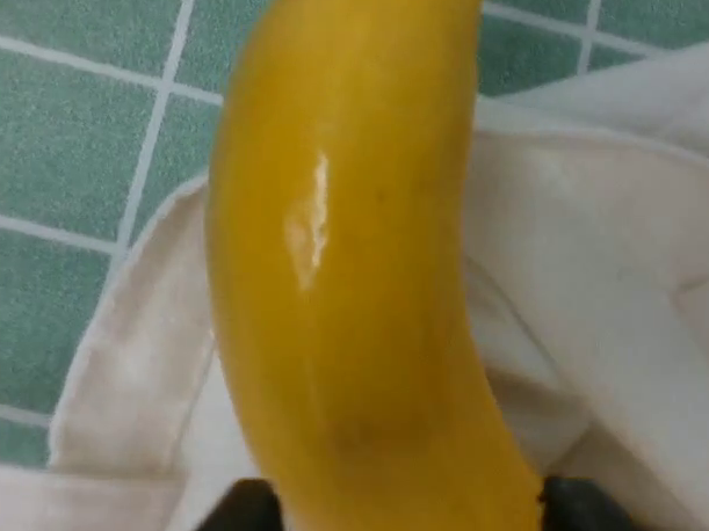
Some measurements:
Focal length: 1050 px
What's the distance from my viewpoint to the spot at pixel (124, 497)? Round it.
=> The spot at pixel (124, 497) lies at roughly 0.17 meters from the camera.
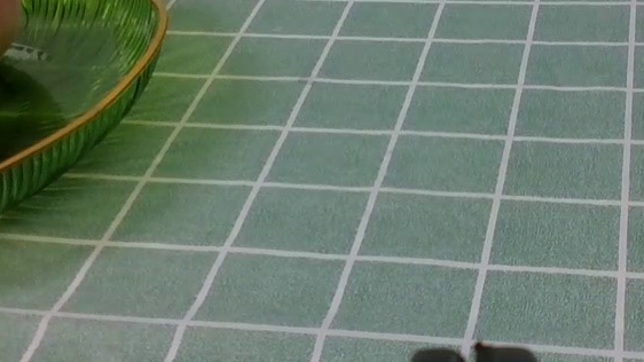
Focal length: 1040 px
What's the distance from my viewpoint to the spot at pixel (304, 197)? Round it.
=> The spot at pixel (304, 197) lies at roughly 0.40 meters from the camera.
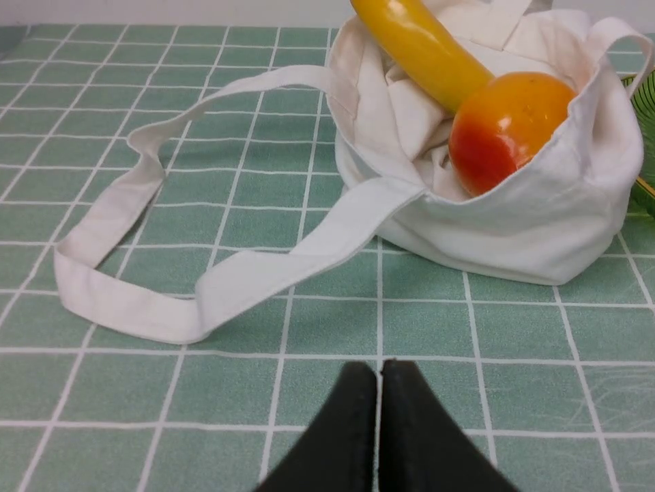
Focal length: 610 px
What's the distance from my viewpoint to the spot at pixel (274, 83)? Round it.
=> The spot at pixel (274, 83) lies at roughly 0.39 meters from the camera.
